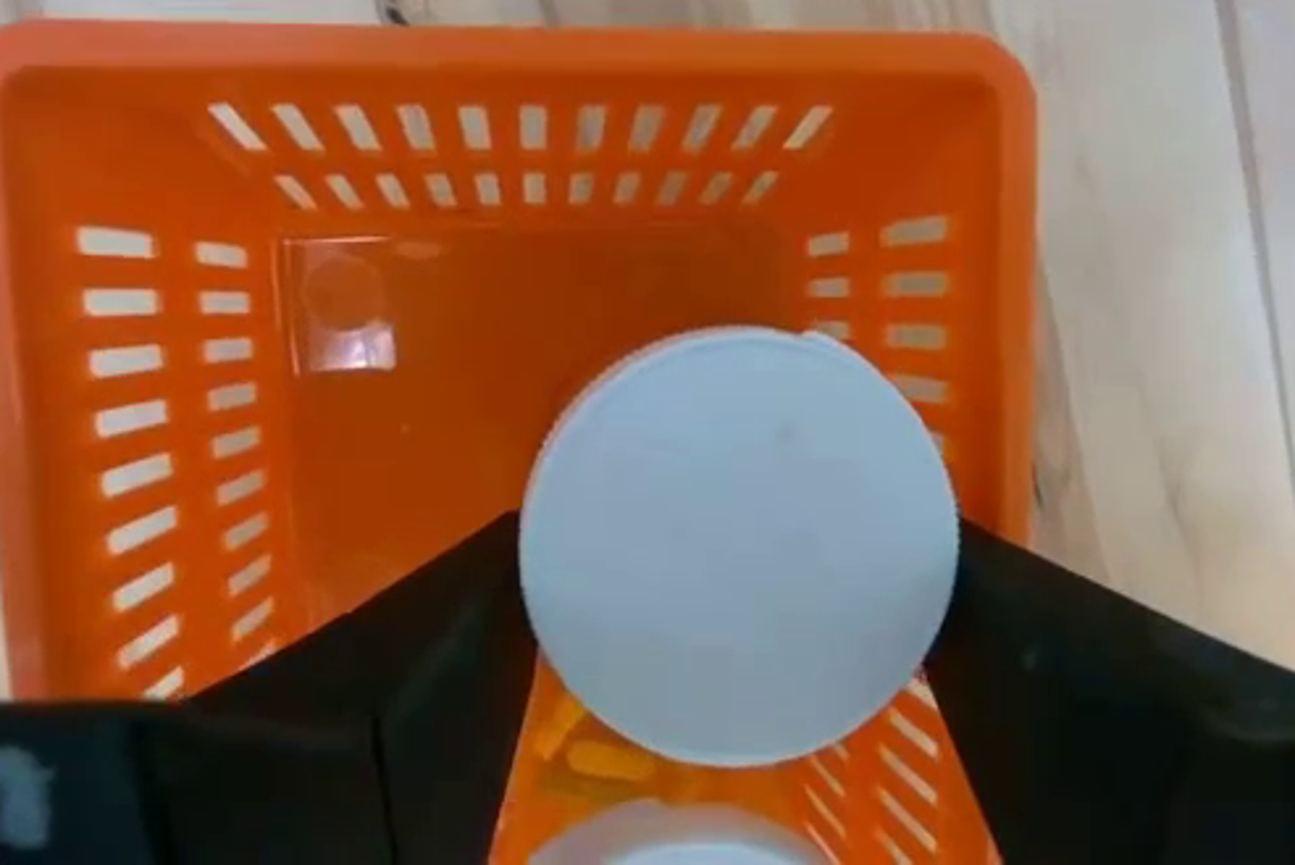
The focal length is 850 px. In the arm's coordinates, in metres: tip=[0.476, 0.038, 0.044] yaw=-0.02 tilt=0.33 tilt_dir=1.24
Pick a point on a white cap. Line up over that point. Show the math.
White cap: pixel (739, 514)
Going straight down, the gripper lands at: (734, 548)
Error right in the picture ≈ -0.005 m
Error up in the picture ≈ 0.011 m
Picture right, in the arm's axes = (cos(yaw), sin(yaw)) = (cos(-0.02), sin(-0.02)) = (1.000, -0.020)
Picture up, in the arm's axes = (-sin(yaw), cos(yaw)) = (0.020, 1.000)
Move = error right × picture right + error up × picture up = -0.005 × (1.000, -0.020) + 0.011 × (0.020, 1.000) = (-0.005, 0.011) m
Goal = tip + move = (0.476, 0.038) + (-0.005, 0.011) = (0.471, 0.049) m
Length of the move = √((-0.005)² + 0.011²) = 0.012 m
Lined up to begin with (within 0.02 m)? 0.012 < 0.02, so yes
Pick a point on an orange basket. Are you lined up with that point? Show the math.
Orange basket: pixel (329, 235)
Going straight down, the gripper lands at: (734, 548)
Error right in the picture ≈ -0.059 m
Error up in the picture ≈ 0.046 m
Picture right, in the arm's axes = (cos(yaw), sin(yaw)) = (cos(-0.02), sin(-0.02)) = (1.000, -0.020)
Picture up, in the arm's axes = (-sin(yaw), cos(yaw)) = (0.020, 1.000)
Move = error right × picture right + error up × picture up = -0.059 × (1.000, -0.020) + 0.046 × (0.020, 1.000) = (-0.058, 0.047) m
Goal = tip + move = (0.476, 0.038) + (-0.058, 0.047) = (0.418, 0.085) m
Length of the move = √((-0.058)² + 0.047²) = 0.075 m
Lined up (within 0.02 m)? 0.075 ≥ 0.02, so no
